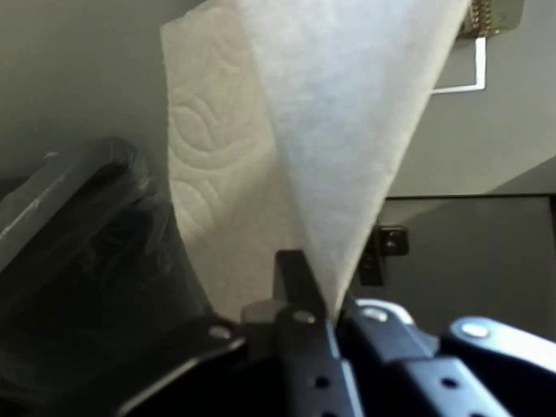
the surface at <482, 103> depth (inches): 14.9
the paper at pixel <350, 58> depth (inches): 5.7
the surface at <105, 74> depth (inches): 17.3
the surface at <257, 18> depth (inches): 5.4
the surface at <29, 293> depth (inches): 17.6
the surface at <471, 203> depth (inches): 15.6
